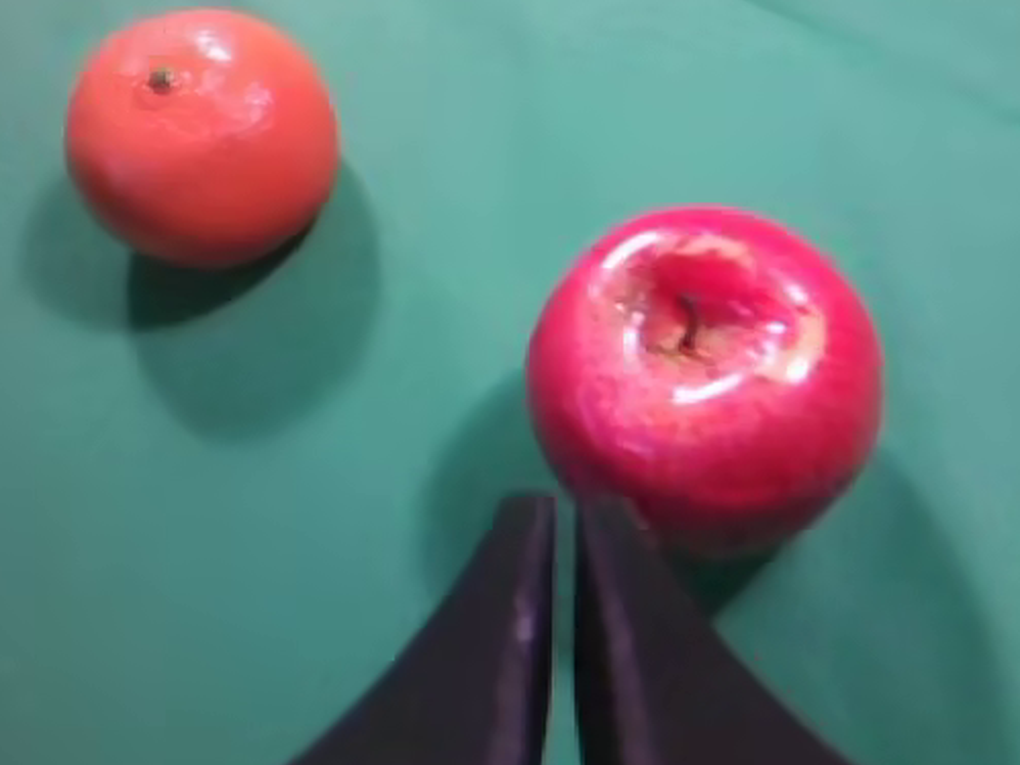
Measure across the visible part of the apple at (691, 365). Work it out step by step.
True size ≈ 7.4 cm
Opposite edges: (555, 289), (865, 462)
Size in pixels = sqrt((865 - 555)^2 + (462 - 289)^2) = 355 px
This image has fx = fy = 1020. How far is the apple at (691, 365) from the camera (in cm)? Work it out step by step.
Depth = focal length * true size / size in pixels = 1020 * 7.4 / 355 = 21.3 cm
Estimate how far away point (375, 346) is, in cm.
29.4
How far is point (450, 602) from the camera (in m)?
0.093
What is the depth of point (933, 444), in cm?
26.1
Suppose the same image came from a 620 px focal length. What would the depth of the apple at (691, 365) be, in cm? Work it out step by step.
Depth = focal length * true size / size in pixels = 620 * 7.4 / 355 = 12.9 cm
